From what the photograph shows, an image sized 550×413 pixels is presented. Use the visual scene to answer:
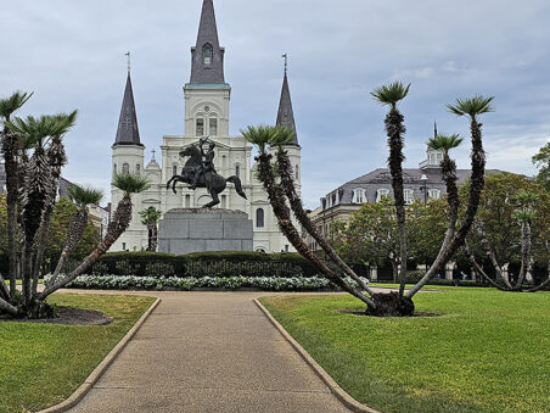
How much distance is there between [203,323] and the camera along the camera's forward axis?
17.3 metres

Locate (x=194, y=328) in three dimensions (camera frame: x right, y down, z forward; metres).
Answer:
(-2.06, 3.09, 16.41)

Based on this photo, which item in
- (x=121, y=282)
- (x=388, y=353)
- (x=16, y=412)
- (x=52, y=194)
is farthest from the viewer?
(x=121, y=282)

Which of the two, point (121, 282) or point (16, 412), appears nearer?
point (16, 412)

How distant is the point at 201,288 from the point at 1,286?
13731mm

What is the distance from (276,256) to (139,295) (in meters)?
8.93

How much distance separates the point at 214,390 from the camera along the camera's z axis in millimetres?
9863

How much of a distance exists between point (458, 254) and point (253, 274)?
34.3m

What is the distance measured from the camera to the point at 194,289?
28.6m

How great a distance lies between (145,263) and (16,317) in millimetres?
14701

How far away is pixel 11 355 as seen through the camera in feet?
35.8

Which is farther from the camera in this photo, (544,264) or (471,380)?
(544,264)

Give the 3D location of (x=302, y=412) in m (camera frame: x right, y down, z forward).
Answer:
(0.35, 2.76, 8.87)

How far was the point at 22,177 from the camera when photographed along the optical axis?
15.9 meters

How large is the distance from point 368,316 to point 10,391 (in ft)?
34.8

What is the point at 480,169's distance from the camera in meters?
18.1

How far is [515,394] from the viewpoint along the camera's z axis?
9.52 meters

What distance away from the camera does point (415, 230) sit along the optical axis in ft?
199

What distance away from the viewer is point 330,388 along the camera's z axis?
406 inches

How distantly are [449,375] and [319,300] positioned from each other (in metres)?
13.0

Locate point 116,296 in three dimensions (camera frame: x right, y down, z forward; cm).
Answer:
(-594, 338, 2386)

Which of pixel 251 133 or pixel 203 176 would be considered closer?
pixel 251 133

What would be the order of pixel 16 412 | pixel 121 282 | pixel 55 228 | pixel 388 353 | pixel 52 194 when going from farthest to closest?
pixel 55 228
pixel 121 282
pixel 52 194
pixel 388 353
pixel 16 412
